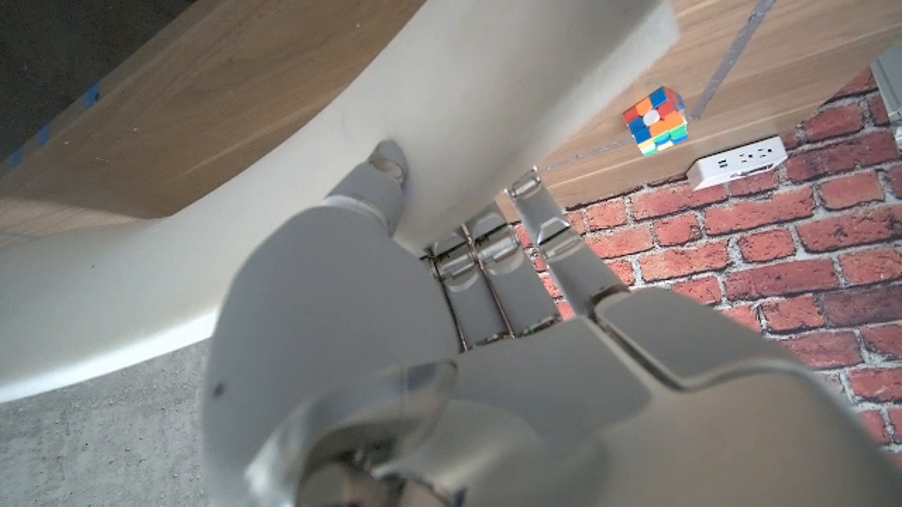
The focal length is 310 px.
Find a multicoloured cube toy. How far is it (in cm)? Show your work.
Pixel: (656, 117)
Opposite edges: (647, 97), (671, 145)
Span in the image = sqrt((671 - 647)**2 + (145 - 97)**2) = 54 px
Real span ~ 7.0 cm
Distance = focal length * real span / span in the image = 310 * 7.0 / 54 = 40.2 cm
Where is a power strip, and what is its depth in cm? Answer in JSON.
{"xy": [756, 157], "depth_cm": 61.9}
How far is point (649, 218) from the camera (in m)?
0.751
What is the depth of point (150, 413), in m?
0.794
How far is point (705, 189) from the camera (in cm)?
71.7
